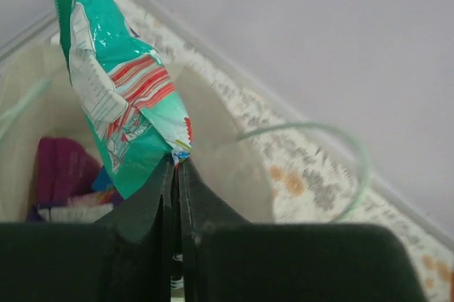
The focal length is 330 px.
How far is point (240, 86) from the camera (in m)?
0.65
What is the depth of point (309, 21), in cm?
52.0
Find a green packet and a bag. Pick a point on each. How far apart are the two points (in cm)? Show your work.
Green packet: pixel (139, 122), depth ≈ 13.9 cm
Bag: pixel (48, 116), depth ≈ 32.5 cm
Difference in the image plane ≈ 11.5 cm
Depth difference = 32.5 - 13.9 = 18.6 cm
Distance = sqrt(difference in the image plane^2 + depth difference^2) = sqrt(11.5^2 + 18.6^2) = 21.9 cm
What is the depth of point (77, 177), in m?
0.34
